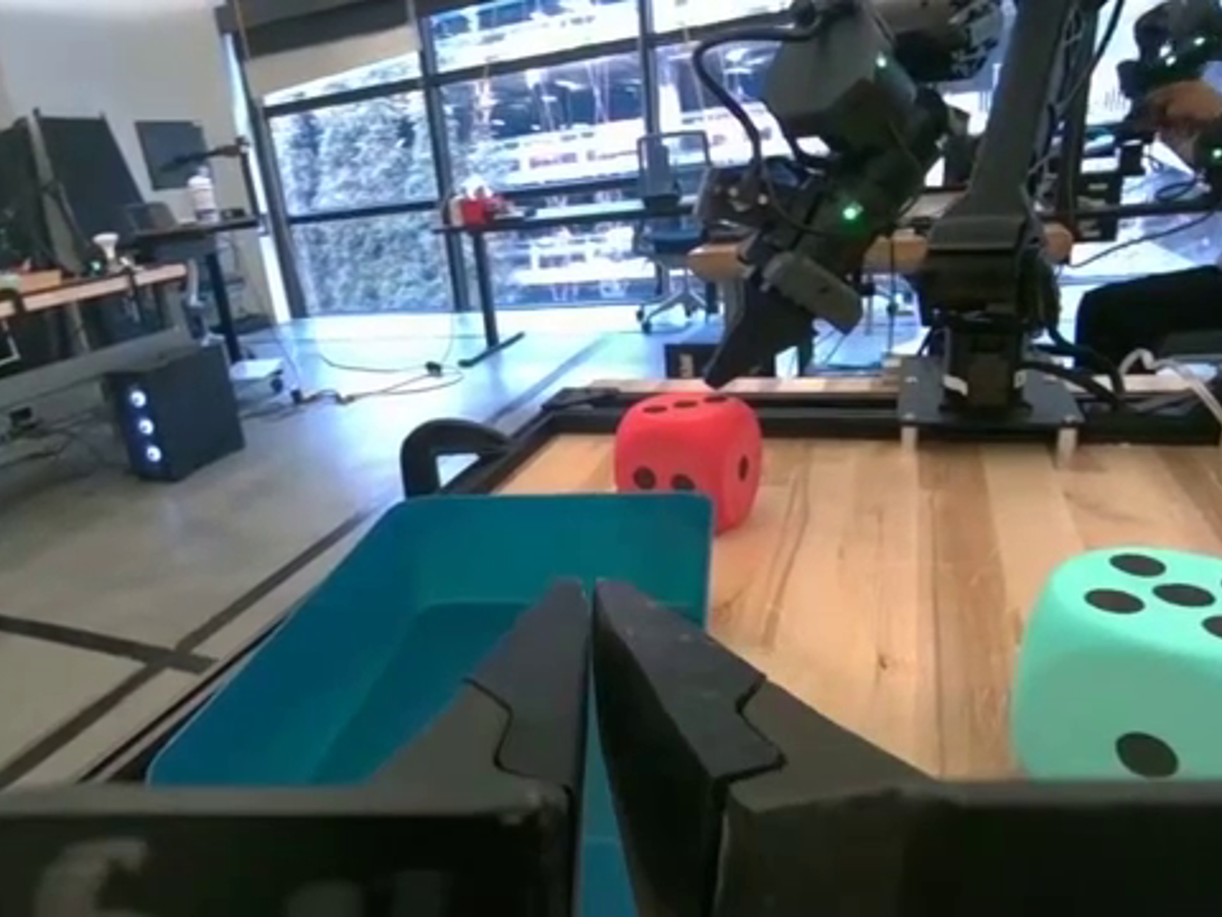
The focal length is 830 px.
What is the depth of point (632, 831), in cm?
8.5
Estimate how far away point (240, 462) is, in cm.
365.9
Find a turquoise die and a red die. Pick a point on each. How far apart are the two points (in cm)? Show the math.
Turquoise die: pixel (1172, 658), depth ≈ 25.8 cm
Red die: pixel (686, 434), depth ≈ 53.7 cm
Gap in the image plane ≈ 12.8 cm
Depth gap = 53.7 − 25.8 = 27.9 cm
Straight-line distance = √(gap in the image plane² + depth gap²) = √(12.8² + 27.9²) = 30.7 cm
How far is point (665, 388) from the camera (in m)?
0.879
